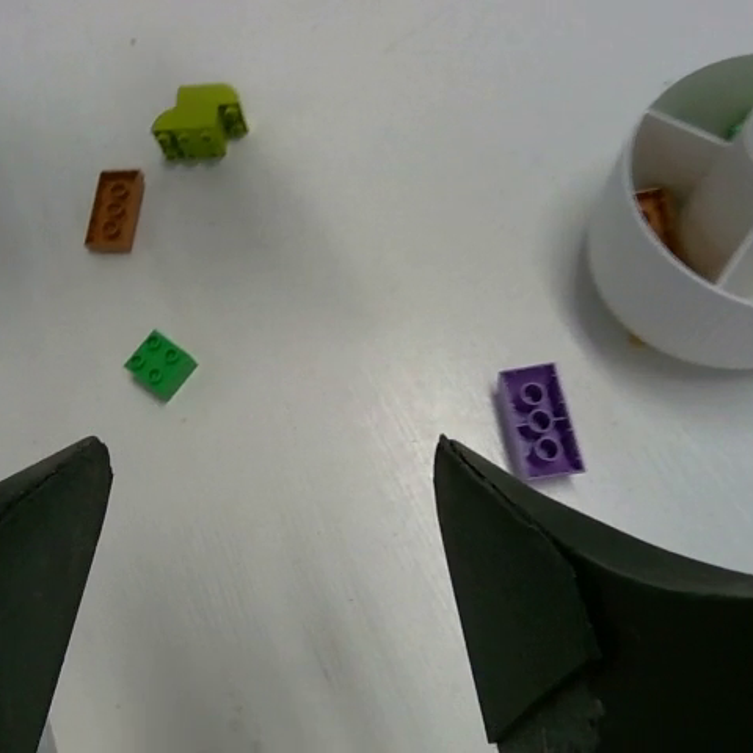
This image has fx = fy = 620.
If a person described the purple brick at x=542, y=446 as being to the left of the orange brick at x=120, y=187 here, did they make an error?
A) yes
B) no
A) yes
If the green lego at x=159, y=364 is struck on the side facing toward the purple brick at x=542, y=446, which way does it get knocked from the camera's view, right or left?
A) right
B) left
B) left
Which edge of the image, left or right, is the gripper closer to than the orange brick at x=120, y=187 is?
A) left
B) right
B) right
